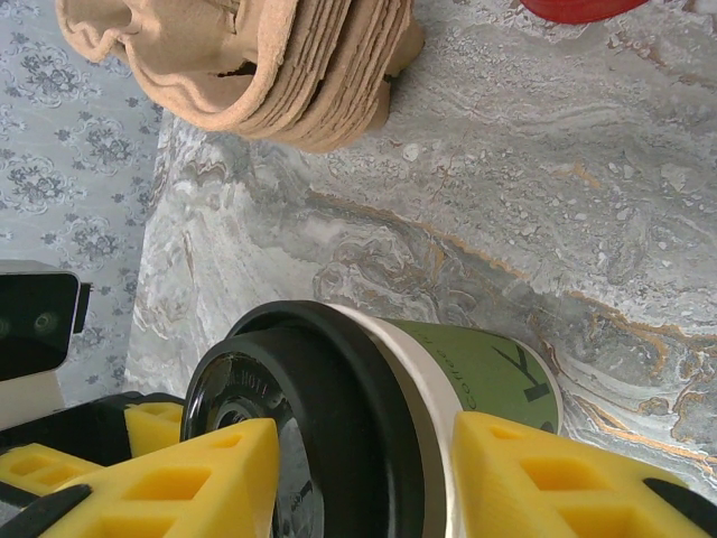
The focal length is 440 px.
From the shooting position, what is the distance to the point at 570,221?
186mm

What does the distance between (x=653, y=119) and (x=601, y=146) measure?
0.065 feet

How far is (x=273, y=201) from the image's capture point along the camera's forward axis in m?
0.331

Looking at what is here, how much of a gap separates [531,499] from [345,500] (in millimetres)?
43

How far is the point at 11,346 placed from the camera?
0.159 metres

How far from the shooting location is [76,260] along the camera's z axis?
0.513m

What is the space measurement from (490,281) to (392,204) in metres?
0.075

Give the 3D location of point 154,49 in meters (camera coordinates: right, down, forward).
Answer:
(-0.101, -0.107, 0.212)

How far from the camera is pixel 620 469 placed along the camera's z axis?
0.214ft

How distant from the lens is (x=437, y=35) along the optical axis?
0.238 metres

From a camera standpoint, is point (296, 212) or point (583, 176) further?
point (296, 212)

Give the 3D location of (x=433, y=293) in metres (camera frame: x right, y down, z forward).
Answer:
(0.038, 0.012, 0.230)

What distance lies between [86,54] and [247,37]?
97mm

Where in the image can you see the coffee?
[493,371]

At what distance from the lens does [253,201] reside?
34.9cm

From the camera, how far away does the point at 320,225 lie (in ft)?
0.964

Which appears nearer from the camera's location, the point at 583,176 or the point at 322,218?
the point at 583,176
